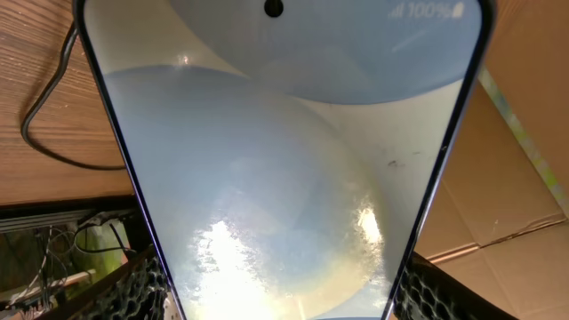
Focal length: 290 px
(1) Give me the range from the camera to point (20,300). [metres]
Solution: Approximately 1.074 metres.
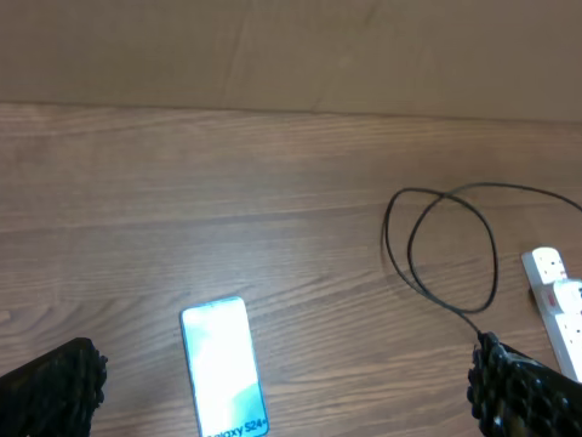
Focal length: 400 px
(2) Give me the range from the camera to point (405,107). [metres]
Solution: Approximately 0.655 metres.
